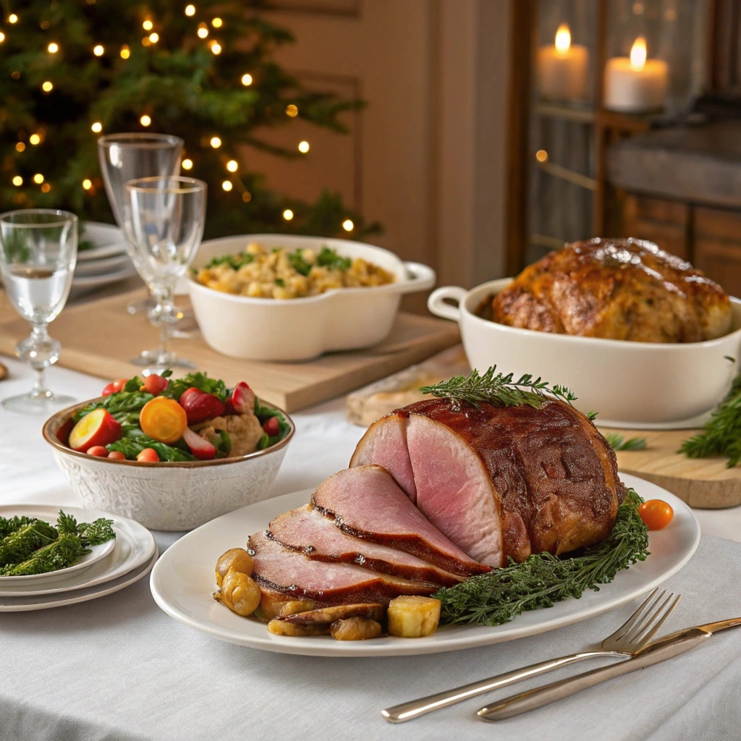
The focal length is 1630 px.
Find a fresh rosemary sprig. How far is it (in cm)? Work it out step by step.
Position in the image: (548, 575)
Edge pixels: (441, 619), (648, 533)
Size in pixels = sqrt((648 - 441)^2 + (619 - 533)^2) = 224 px
Physical size ≈ 15.8 cm
Depth = focal length * physical size / size in pixels = 1630 * 15.8 / 224 = 115.0 cm
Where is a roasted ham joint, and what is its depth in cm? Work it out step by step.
Position in the image: (438, 509)
Edge pixels: (251, 577), (607, 443)
Size in pixels = sqrt((607 - 251)^2 + (577 - 443)^2) = 380 px
Physical size ≈ 27.7 cm
Depth = focal length * physical size / size in pixels = 1630 * 27.7 / 380 = 118.8 cm
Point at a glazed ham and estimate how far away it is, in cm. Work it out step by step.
Position in the image: (501, 474)
Edge pixels: (360, 443), (619, 501)
Size in pixels = sqrt((619 - 360)^2 + (501 - 443)^2) = 265 px
Physical size ≈ 19.7 cm
Depth = focal length * physical size / size in pixels = 1630 * 19.7 / 265 = 121.2 cm
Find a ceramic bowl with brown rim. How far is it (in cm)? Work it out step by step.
Position in the image: (164, 482)
Edge pixels: (64, 472), (269, 488)
Size in pixels = sqrt((269 - 64)^2 + (488 - 472)^2) = 206 px
Physical size ≈ 16.5 cm
Depth = focal length * physical size / size in pixels = 1630 * 16.5 / 206 = 130.6 cm
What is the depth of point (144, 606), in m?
1.212
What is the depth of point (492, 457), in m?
1.185
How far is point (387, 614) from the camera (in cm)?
112.2
